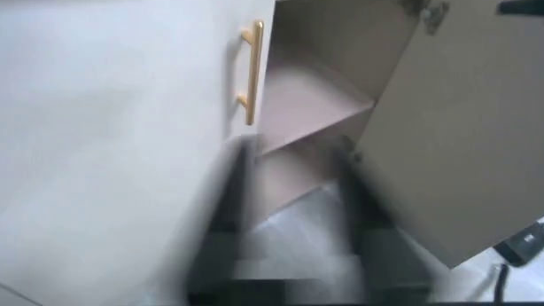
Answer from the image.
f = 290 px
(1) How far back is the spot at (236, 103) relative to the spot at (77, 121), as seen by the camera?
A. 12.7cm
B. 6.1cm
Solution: A
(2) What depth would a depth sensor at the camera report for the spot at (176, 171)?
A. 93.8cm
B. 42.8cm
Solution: B
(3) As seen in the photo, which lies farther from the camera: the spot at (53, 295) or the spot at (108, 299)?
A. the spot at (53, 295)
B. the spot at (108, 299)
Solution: B
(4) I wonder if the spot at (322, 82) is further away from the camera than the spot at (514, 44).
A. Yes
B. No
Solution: A
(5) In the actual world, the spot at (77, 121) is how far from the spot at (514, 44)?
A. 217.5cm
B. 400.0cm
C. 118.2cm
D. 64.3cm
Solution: D
